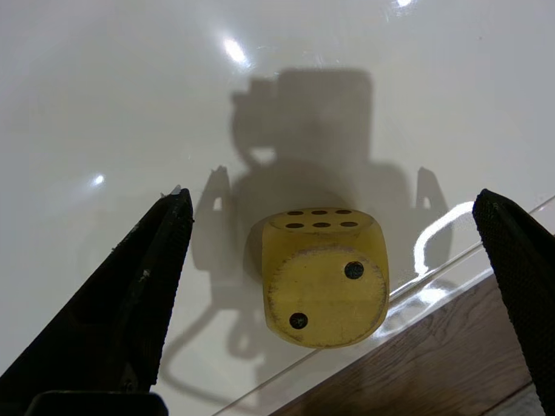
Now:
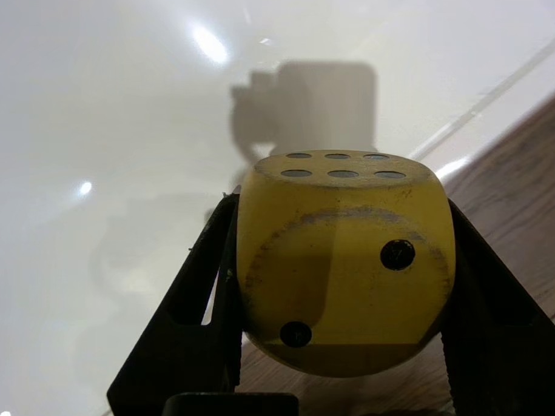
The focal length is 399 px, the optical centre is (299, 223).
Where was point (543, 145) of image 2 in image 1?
out of view
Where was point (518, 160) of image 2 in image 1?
hidden
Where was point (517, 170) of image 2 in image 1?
hidden
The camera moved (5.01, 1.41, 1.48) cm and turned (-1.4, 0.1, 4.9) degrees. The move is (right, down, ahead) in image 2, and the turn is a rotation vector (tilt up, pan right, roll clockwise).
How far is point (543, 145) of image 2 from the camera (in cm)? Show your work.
In image 1: out of view, so can't triangulate
Depth by eye ≈ 58.9 cm
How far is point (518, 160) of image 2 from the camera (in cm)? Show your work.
In image 1: hidden, so can't triangulate
Depth by eye ≈ 59.2 cm
